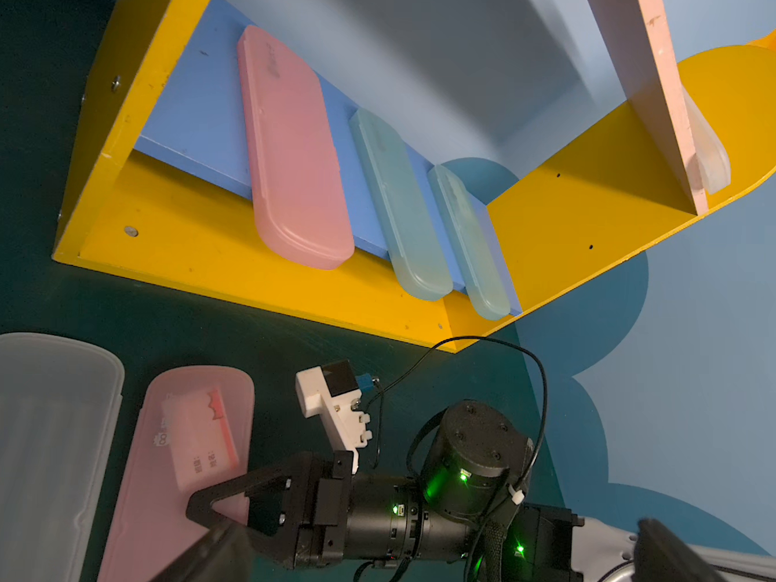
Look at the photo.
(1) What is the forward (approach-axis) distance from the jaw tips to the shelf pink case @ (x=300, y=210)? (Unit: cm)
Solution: The shelf pink case @ (x=300, y=210): 21.4 cm.
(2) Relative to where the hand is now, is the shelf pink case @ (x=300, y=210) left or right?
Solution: Left, as far as I can tell.
